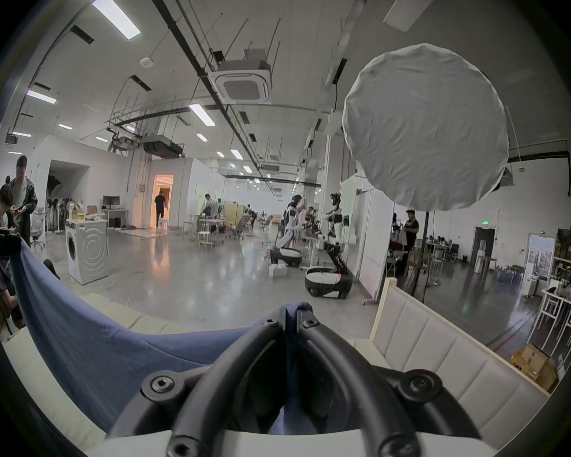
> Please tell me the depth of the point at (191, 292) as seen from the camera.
2.233 metres.
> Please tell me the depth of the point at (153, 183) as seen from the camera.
6.004 metres.
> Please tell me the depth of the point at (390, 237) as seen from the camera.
2.183 metres.
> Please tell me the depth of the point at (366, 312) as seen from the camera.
2.066 metres.
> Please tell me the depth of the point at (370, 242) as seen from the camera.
2.846 metres.
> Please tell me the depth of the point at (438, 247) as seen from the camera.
5.743 metres.
